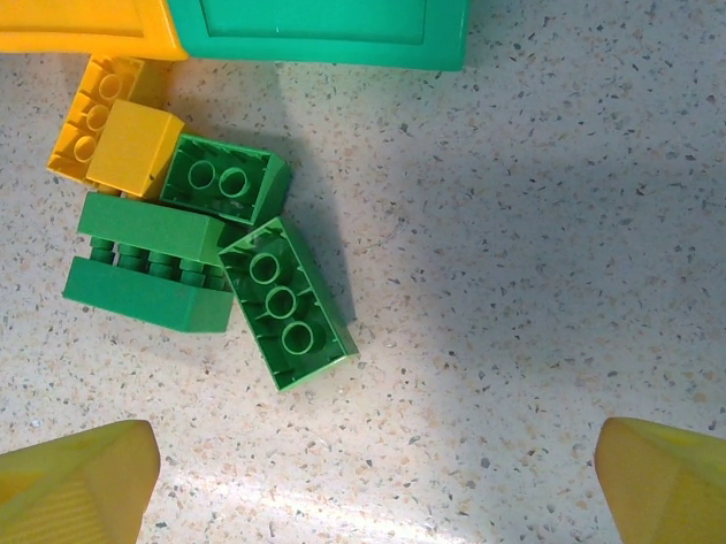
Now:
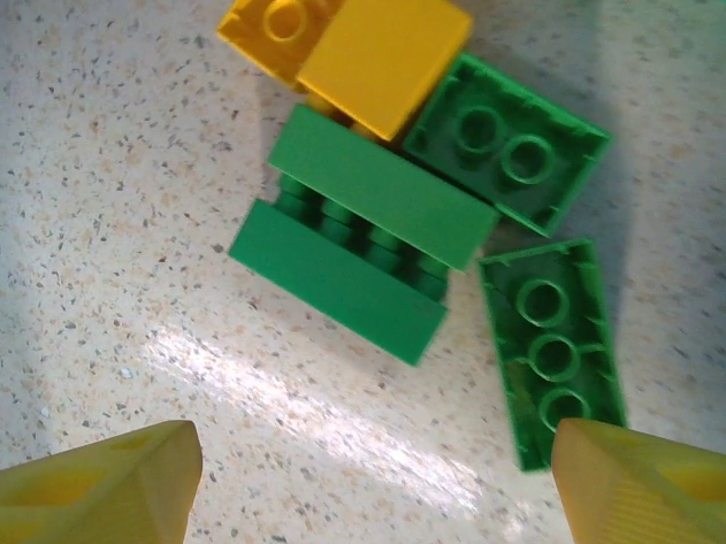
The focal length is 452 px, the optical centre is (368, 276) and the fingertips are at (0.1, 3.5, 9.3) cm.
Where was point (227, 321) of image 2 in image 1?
[98, 359]
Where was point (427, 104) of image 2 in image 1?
[168, 169]
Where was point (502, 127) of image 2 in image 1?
[215, 168]
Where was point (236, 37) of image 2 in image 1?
[58, 167]
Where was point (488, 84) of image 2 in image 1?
[204, 147]
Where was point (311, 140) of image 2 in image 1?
[100, 211]
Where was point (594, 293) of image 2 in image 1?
[292, 251]
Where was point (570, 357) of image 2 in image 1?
[292, 299]
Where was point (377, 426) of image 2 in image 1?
[211, 404]
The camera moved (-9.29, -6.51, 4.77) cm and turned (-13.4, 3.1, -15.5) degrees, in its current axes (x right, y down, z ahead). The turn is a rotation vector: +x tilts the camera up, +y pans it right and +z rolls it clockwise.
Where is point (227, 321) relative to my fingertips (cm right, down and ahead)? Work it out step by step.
Match in image 1: (98, 359)
Lens distortion: small
With the camera's turn undone = (98, 359) rotated by (13.4, -3.1, 15.5) degrees = (64, 173)
Disparity in x = 64 - 227 = -163 px
Pixels from centre = 64 - 368 = -304 px
Depth = (focal length * move right - pixels from centre * move ahead) / disparity = (452 * (-9.29) - (-304) * 4.77) / (-163) = (-4199.08 - (-1450.08)) / (-163) = -2749 / (-163) = 16.9 cm
Right of the camera = (x - centre x) * depth / focal length = (227 - 368) * 16.9 / 452 = -5.3 cm
Down from the camera = (y - centre y) * depth / focal length = (321 - 276) * 16.9 / 452 = 1.7 cm
Offset = (right, down, depth) - fingertips = (-5.3, 1.7, 16.9) - (0.1, 3.5, 9.3) = (-5.4, -1.8, 7.6) cm
Between the fingers? no
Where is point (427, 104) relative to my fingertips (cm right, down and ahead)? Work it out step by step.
Match in image 1: (168, 169)
Lens distortion: small
With the camera's turn undone = (168, 169) rotated by (13.4, -3.1, 15.5) degrees = (172, -17)
Disparity in x = 172 - 427 = -255 px
Pixels from centre = 172 - 368 = -196 px
Depth = (focal length * move right - pixels from centre * move ahead) / disparity = (452 * (-9.29) - (-196) * 4.77) / (-255) = (-4199.08 - (-934.92)) / (-255) = -3264.16 / (-255) = 12.8 cm
Right of the camera = (x - centre x) * depth / focal length = (427 - 368) * 12.8 / 452 = 1.7 cm
Down from the camera = (y - centre y) * depth / focal length = (104 - 276) * 12.8 / 452 = -4.9 cm
Offset = (right, down, depth) - fingertips = (1.7, -4.9, 12.8) - (0.1, 3.5, 9.3) = (1.6, -8.4, 3.5) cm
Between the fingers? no
